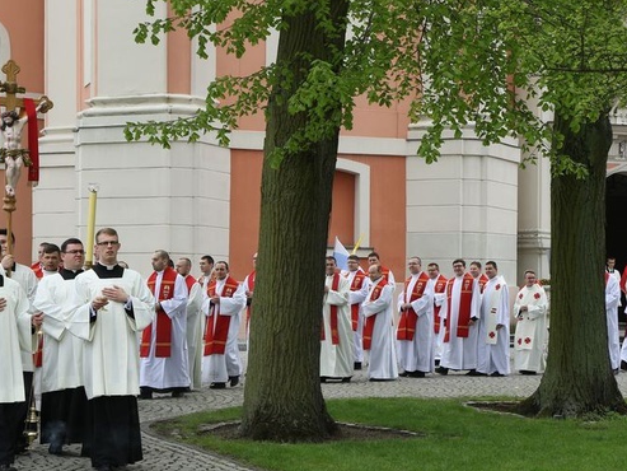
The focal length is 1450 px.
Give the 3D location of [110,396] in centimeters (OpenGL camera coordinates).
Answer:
(-158, -125, -1127)

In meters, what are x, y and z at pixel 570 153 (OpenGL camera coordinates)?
(2.67, 0.85, -15.01)

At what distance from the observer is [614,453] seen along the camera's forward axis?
12013 mm

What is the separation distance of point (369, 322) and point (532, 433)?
7919 millimetres

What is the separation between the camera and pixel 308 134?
12489mm

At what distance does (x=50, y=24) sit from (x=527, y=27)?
1791 cm

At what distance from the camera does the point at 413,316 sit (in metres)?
22.4

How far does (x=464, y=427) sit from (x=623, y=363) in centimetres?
1108

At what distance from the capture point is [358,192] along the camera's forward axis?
27839 millimetres

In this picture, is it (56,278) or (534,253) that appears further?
(534,253)

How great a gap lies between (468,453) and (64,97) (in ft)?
61.3

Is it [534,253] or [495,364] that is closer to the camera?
[495,364]

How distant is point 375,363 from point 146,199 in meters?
6.10

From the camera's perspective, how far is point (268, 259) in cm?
1330

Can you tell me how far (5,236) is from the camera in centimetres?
1347

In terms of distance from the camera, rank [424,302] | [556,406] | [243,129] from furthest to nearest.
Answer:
[243,129], [424,302], [556,406]

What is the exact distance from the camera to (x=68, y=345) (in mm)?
11847

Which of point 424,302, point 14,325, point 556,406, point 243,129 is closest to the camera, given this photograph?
point 14,325

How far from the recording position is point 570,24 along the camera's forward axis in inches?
532

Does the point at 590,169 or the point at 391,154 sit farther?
the point at 391,154

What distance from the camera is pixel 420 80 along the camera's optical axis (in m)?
13.6

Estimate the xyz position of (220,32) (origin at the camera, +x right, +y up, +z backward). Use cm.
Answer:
(-90, 196, -1403)

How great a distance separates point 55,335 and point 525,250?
66.6ft
